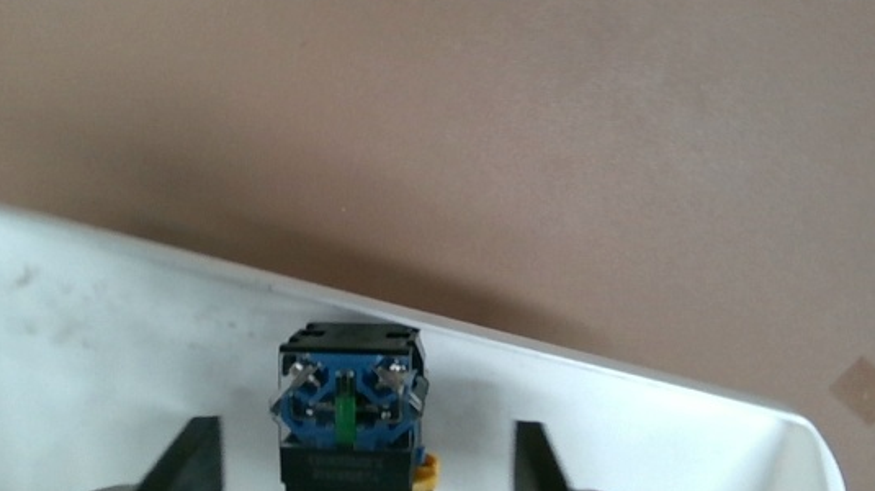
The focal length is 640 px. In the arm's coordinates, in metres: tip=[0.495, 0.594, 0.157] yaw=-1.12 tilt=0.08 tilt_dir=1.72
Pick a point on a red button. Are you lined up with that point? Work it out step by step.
Red button: pixel (352, 441)
Going straight down, the gripper lands at: (371, 444)
Offset right in the image ~ -0.005 m
Offset up in the image ~ 0.002 m
Image right, in the arm's axes = (cos(yaw), sin(yaw)) = (cos(-1.12), sin(-1.12)) = (0.436, -0.900)
Image up, in the arm's axes = (-sin(yaw), cos(yaw)) = (0.900, 0.436)
Move = offset right * image right + offset up * image up = -0.005 * (0.436, -0.900) + 0.002 * (0.900, 0.436) = (0.000, 0.005) m
Target = tip + move = (0.495, 0.594) + (0.000, 0.005) = (0.495, 0.599) m
Distance to move = sqrt(0.000**2 + 0.005**2) = 0.005 m
Lined up (within 0.02 m)? 0.005 < 0.02, so yes
